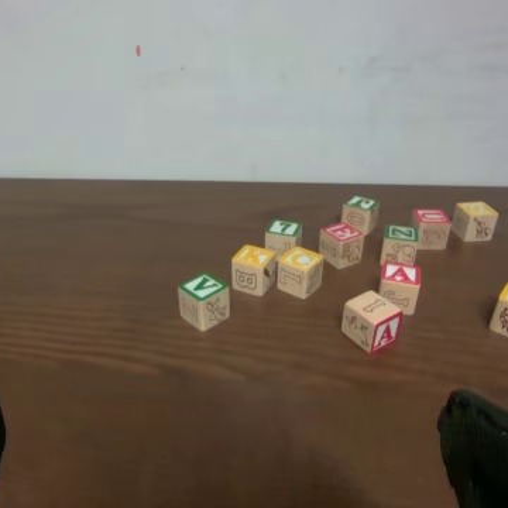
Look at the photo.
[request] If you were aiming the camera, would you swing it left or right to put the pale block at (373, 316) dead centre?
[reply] Right.
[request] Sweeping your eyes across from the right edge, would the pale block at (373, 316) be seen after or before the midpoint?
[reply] Before.
